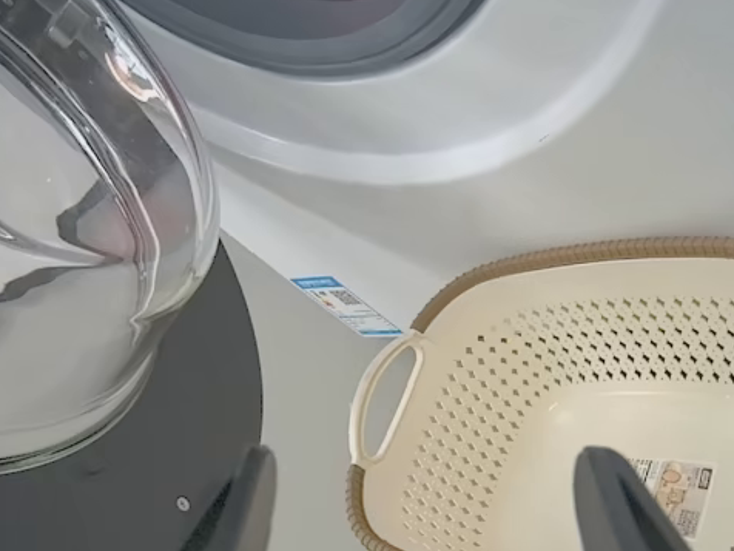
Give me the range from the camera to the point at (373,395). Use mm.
The z-distance from the camera to the point at (373,395) is 557 millimetres.
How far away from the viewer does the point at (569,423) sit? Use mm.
Measured from the camera, the point at (569,423) is 610 millimetres away.
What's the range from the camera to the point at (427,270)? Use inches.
From where the picture was taken, the point at (427,270) is about 25.0 inches away.
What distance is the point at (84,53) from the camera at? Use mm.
Seen from the camera, the point at (84,53) lies at a depth of 381 millimetres.
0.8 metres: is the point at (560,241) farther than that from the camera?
nope
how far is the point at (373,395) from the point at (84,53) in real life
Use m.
The distance separating the point at (84,53) and the point at (373,395) is roughly 0.293 metres.
